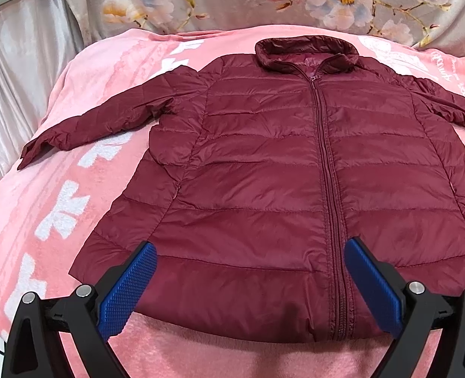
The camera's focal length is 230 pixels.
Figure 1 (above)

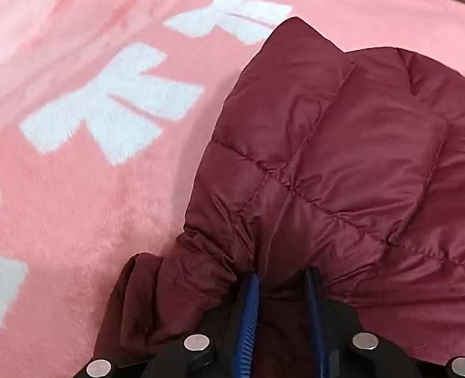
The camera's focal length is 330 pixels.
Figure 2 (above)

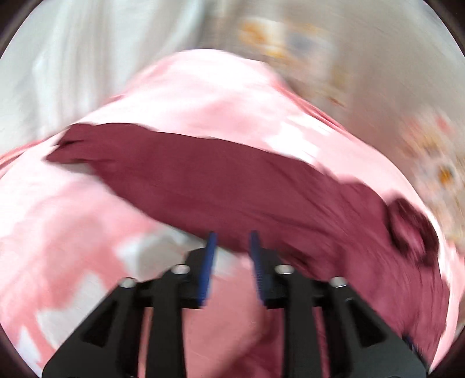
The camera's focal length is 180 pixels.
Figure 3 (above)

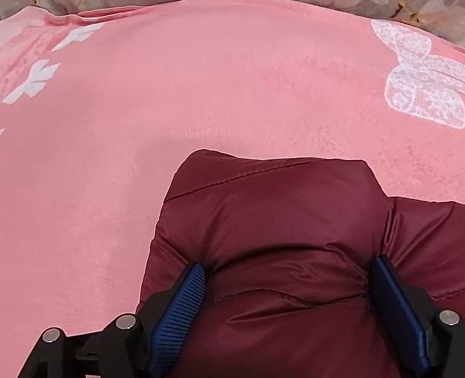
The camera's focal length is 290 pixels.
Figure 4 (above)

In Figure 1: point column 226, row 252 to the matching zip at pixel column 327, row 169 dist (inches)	6
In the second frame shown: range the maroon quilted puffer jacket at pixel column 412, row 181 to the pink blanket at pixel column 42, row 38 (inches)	13
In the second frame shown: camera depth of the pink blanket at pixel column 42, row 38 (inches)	10
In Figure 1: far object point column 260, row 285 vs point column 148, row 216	point column 148, row 216
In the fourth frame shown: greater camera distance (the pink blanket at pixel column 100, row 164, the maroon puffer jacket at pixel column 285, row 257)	pink blanket
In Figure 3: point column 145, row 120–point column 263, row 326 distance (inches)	14
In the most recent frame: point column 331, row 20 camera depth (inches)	15
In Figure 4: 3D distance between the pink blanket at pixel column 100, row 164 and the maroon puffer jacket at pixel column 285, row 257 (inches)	8
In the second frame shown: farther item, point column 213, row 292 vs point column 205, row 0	point column 205, row 0
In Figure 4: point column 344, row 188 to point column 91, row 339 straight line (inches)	4
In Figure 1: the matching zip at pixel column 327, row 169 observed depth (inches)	10
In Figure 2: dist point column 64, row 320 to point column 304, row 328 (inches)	4
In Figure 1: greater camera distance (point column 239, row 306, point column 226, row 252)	point column 226, row 252
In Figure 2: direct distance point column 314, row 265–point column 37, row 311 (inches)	5
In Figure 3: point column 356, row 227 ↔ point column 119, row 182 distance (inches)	13
